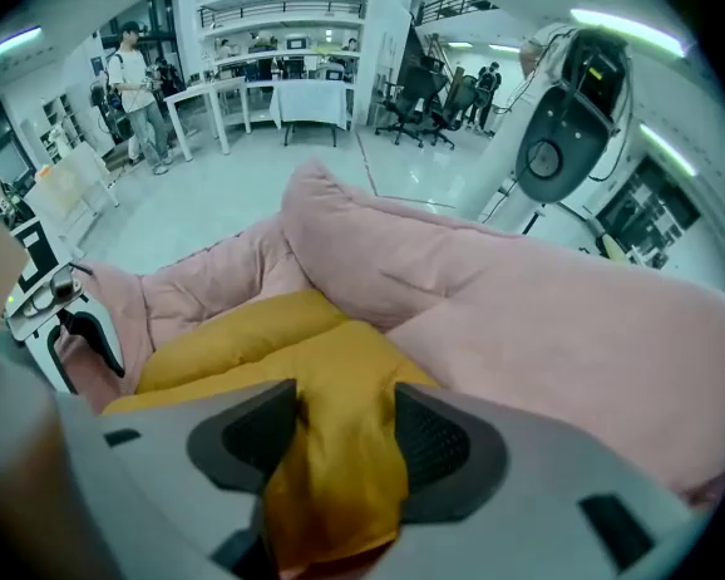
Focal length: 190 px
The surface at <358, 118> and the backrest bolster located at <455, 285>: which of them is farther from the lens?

surface at <358, 118>

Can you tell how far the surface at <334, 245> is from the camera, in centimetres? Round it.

27

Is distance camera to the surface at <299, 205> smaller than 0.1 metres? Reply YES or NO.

NO

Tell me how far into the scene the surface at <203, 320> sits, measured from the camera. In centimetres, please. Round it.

35

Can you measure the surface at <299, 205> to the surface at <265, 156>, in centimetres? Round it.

173

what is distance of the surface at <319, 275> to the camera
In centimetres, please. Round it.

31

